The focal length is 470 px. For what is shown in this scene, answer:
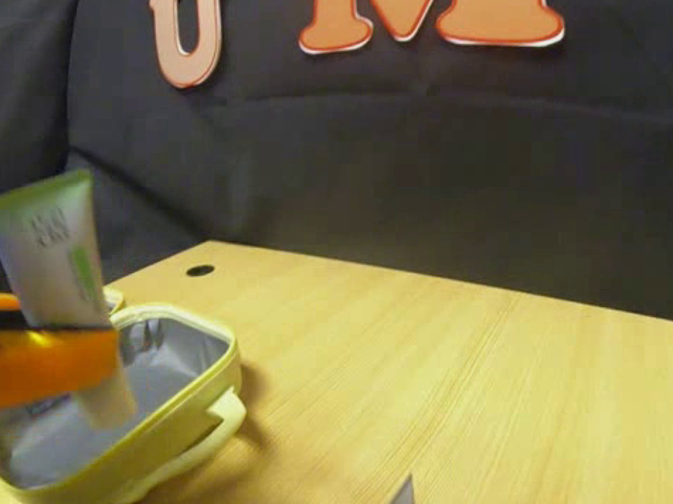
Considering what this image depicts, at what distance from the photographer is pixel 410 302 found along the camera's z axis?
0.62 meters

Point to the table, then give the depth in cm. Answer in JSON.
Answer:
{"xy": [524, 368], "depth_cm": 44.9}

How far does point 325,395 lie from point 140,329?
0.25m

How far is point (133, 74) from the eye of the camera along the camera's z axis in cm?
89.3

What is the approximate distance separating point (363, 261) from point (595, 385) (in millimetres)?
444

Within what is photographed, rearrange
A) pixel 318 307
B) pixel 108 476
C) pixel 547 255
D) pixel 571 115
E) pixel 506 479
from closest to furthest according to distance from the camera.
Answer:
pixel 108 476 < pixel 506 479 < pixel 571 115 < pixel 547 255 < pixel 318 307

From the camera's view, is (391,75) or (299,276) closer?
(391,75)

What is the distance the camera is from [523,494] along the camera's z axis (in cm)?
28.6

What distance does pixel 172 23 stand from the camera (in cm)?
77.3

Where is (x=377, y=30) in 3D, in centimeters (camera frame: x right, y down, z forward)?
(3.4, -34.7, 55.7)

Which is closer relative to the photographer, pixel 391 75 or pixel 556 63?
pixel 556 63

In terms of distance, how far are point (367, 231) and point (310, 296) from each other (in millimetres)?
149

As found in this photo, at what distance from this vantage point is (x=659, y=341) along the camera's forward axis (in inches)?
17.73

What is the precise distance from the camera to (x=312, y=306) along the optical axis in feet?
2.11

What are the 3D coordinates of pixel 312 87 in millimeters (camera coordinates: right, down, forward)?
(-49, -285, 657)

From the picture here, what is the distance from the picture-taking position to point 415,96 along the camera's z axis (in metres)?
0.57

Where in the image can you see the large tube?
(57, 278)

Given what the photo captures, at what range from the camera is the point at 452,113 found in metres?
0.56

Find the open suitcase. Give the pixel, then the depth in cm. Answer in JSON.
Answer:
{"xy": [143, 425], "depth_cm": 30.5}

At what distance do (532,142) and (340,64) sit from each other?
0.979ft
